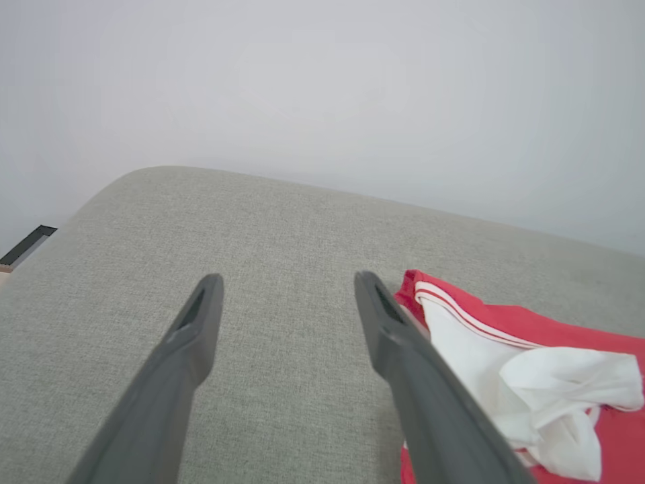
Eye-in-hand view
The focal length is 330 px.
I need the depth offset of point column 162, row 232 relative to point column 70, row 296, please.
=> Point column 162, row 232 sits 7.1 cm further back.
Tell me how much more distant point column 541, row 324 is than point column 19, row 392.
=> Roughly 11.2 cm.
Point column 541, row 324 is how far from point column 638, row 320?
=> Roughly 12.3 cm.
